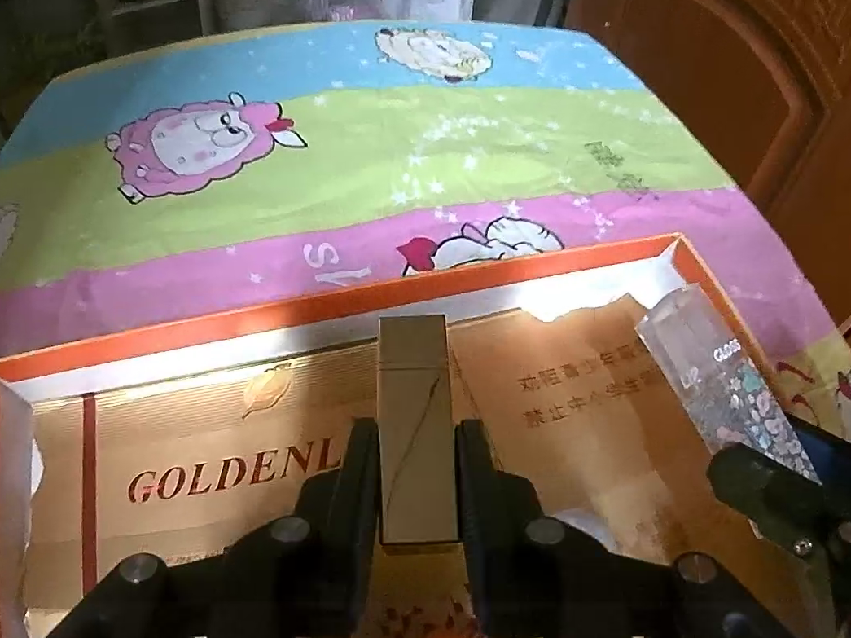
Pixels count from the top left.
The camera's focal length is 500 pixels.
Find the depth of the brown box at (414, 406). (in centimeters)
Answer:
~11.8 cm
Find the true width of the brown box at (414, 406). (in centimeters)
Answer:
~1.7 cm
